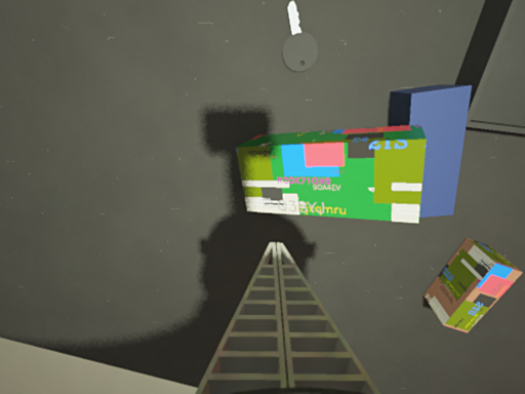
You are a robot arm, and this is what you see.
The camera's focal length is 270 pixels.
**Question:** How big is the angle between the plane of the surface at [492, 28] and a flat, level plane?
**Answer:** 90°

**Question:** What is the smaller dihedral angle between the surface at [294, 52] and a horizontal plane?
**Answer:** 0°

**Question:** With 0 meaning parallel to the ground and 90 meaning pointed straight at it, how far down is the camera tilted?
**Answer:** 66°

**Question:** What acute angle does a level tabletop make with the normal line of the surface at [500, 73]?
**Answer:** 90°

